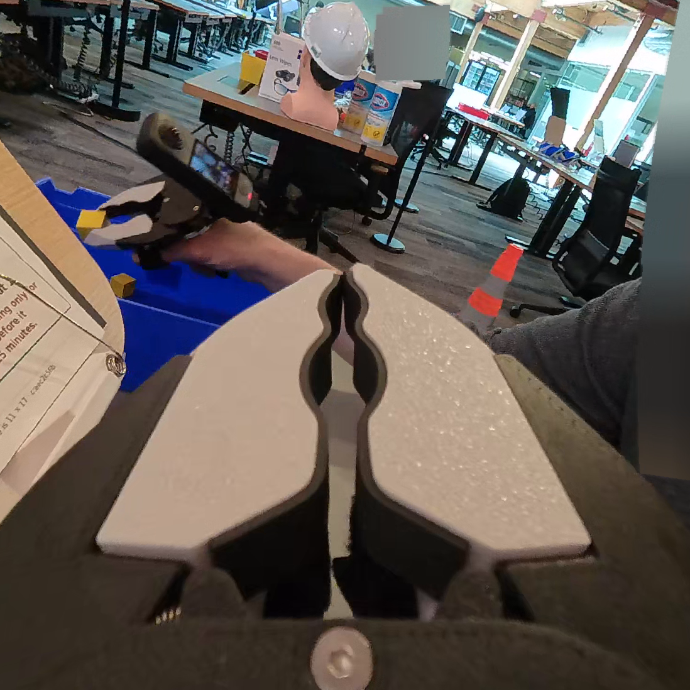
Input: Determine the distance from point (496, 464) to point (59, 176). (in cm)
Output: My estimate is 301 centimetres.
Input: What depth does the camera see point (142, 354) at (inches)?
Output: Somewhere near 18 inches.
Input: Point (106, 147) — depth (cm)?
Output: Close to 310 centimetres.
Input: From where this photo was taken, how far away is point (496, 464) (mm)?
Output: 75 millimetres or so.
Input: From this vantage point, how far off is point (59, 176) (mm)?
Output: It's roughly 2531 millimetres from the lens.
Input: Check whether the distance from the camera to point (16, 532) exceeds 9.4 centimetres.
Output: no
